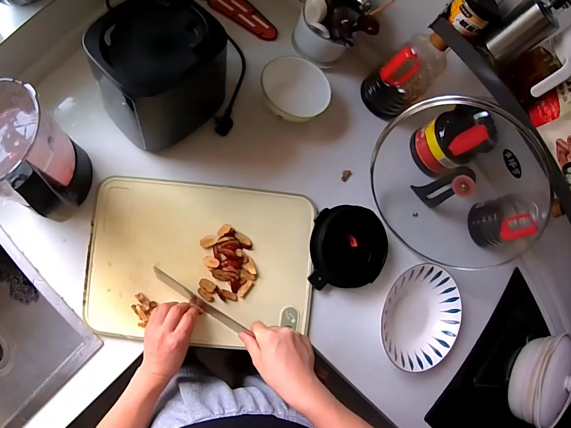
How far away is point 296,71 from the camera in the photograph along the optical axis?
2.023ft

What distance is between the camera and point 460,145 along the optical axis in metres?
0.598

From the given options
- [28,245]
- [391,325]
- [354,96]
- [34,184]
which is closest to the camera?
[34,184]

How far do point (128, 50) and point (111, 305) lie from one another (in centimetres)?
40.5

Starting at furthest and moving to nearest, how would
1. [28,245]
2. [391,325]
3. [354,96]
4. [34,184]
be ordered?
[354,96], [391,325], [28,245], [34,184]

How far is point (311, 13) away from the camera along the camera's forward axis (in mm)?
569

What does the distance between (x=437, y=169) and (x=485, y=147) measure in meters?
0.130

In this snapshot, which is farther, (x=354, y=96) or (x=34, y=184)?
(x=354, y=96)

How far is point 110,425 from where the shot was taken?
37.2 cm

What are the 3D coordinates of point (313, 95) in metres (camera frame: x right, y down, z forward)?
(0.059, -0.216, 0.623)

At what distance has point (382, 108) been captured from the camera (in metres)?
0.694

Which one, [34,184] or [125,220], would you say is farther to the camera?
[125,220]

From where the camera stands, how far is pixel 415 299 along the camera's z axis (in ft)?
2.174

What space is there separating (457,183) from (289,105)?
0.332m

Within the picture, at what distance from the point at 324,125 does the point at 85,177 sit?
1.497 feet

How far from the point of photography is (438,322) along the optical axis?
649mm

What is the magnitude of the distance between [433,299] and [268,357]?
0.401 metres

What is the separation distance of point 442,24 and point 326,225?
0.381 meters

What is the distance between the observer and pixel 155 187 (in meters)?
0.569

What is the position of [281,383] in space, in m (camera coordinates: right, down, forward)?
(0.004, 0.219, 0.424)

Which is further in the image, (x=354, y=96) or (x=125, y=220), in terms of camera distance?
(x=354, y=96)

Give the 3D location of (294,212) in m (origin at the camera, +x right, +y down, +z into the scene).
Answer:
(0.016, -0.002, 0.623)

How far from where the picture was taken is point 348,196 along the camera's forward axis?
0.665 meters
